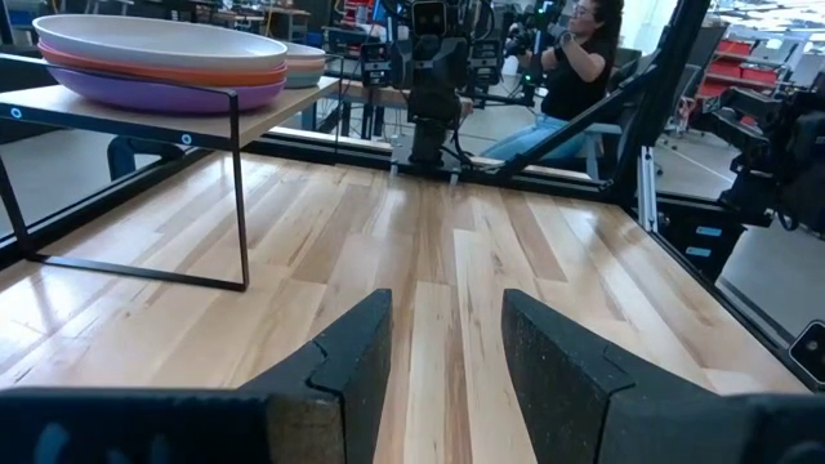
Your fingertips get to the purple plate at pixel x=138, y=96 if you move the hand 8.7 in to the left, 1.9 in up and 9.2 in forward.
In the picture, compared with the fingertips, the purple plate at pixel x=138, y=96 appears higher.
